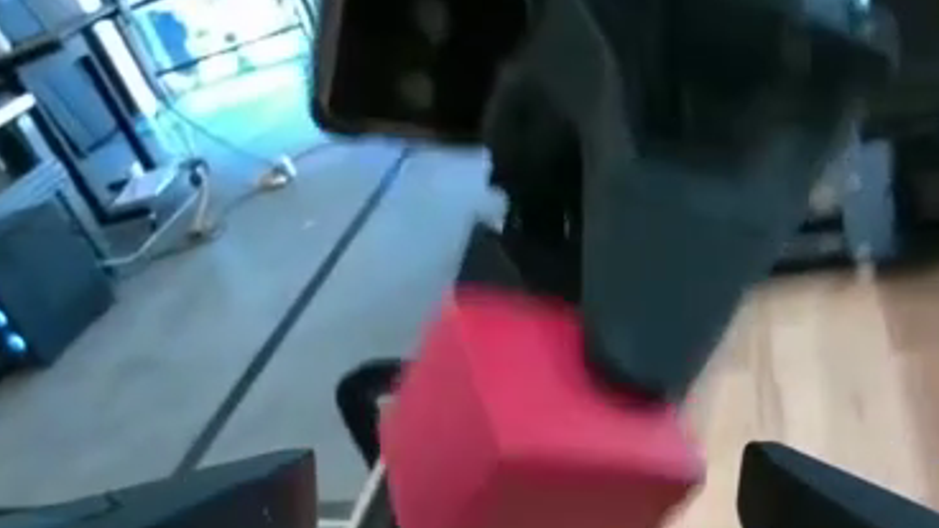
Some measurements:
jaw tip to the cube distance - 0.6 inches
